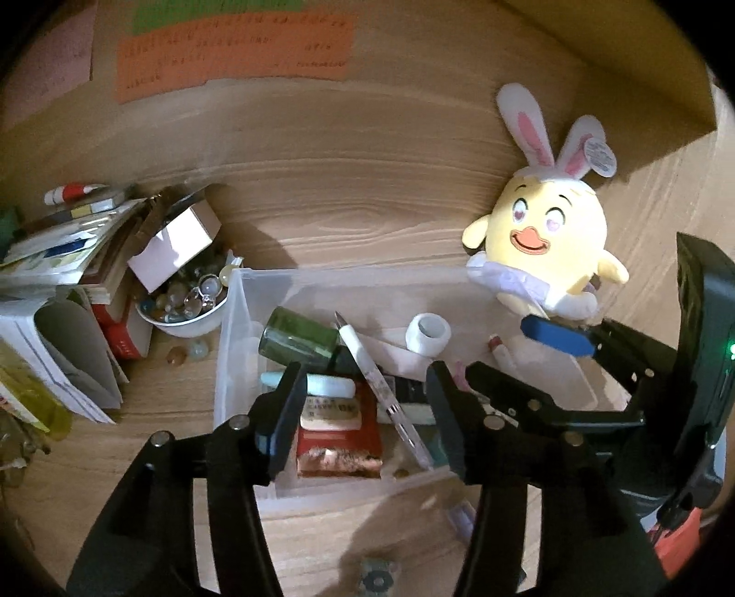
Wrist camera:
Operator: Which of the yellow plush chick at column 546, row 243 and the green bottle at column 299, row 340 is the camera farther from?
Robot: yellow plush chick
Operator: Does the surface at column 263, row 101 fall at a range of less than 40 cm from the camera?
Robot: Yes.
Operator: Is the surface at column 466, row 115 nearer the camera than the white pen at column 372, row 372, or is it the reverse?
Robot: white pen at column 372, row 372
